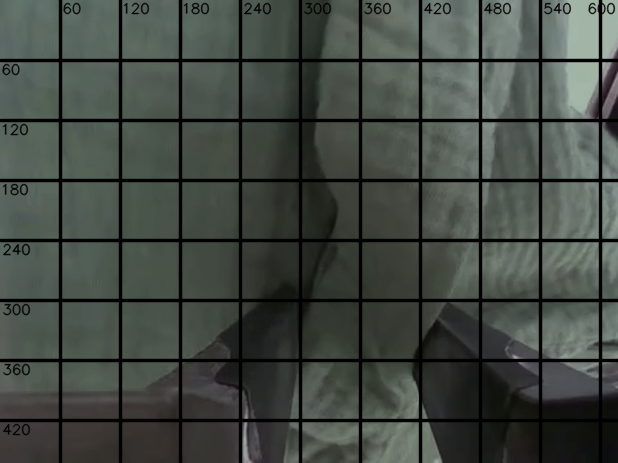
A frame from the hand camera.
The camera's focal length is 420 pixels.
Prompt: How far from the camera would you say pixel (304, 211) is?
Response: It's 109 mm away.

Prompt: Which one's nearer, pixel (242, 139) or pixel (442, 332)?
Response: The closer one is pixel (442, 332).

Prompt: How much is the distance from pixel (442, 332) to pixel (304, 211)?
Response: 46 mm or so.

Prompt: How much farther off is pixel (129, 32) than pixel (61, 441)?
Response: By about 58 mm.

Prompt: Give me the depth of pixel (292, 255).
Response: Approximately 112 mm.

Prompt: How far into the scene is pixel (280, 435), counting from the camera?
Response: Somewhere near 80 mm.

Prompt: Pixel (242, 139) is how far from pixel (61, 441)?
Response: Looks like 78 mm.

